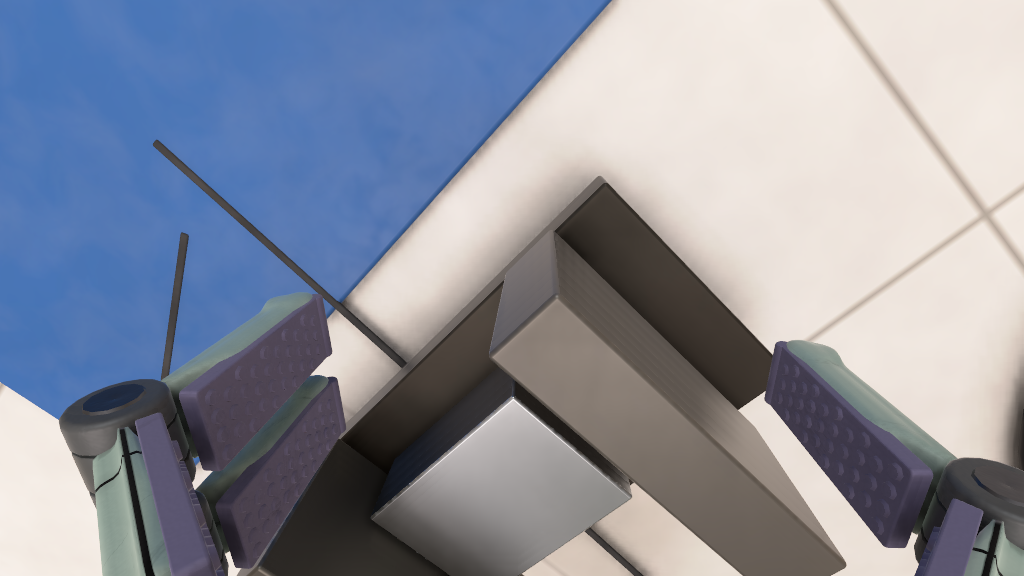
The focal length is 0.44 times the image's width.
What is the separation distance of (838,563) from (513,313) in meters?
0.167

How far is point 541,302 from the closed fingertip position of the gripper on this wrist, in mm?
33

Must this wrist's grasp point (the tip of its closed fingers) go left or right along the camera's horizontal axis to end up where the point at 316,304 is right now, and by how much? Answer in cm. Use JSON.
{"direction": "left", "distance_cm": 6.1}

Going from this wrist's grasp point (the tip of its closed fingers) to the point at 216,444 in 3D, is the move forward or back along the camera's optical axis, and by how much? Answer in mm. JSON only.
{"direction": "back", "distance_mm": 43}

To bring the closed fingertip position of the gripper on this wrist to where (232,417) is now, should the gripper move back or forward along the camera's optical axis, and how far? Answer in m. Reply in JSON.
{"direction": "back", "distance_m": 0.040}

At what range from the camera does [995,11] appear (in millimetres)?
256

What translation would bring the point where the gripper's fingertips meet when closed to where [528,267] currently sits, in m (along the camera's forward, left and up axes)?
(0.082, 0.002, 0.031)

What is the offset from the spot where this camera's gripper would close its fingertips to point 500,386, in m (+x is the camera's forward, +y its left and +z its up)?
(0.122, 0.016, -0.031)

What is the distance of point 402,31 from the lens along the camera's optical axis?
0.883 feet

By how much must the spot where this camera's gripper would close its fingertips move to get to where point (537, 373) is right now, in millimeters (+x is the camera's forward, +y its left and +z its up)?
(34, 0, -8)

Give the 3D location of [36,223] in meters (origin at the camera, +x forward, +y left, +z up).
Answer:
(0.325, 0.332, 0.045)

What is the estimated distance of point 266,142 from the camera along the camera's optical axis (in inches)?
11.66

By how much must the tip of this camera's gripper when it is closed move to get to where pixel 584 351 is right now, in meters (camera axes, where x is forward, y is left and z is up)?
(0.030, -0.016, 0.000)

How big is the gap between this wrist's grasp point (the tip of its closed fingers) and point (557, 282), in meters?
0.042

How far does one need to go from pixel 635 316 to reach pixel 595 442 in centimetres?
8.1

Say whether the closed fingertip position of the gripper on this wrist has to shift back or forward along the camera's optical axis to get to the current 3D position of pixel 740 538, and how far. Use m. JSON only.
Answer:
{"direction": "forward", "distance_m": 0.056}

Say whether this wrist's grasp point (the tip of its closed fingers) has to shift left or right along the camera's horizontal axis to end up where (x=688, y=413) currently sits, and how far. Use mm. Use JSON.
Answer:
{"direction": "right", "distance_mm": 55}

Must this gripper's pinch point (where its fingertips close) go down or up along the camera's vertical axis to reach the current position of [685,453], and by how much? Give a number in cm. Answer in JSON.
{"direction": "down", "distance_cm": 4.0}

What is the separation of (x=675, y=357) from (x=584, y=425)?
8.7cm

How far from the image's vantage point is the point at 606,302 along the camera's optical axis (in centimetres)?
20.4
